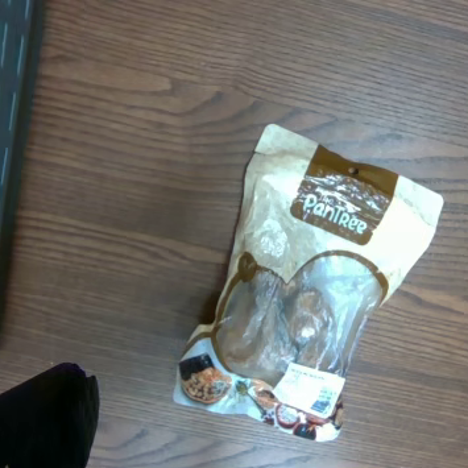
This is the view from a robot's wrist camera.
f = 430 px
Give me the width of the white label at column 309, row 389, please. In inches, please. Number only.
1.8

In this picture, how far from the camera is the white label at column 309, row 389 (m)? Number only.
0.327

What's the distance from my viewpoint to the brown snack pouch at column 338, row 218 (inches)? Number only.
13.1

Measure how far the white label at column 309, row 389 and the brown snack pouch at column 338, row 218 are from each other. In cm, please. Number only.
13.3

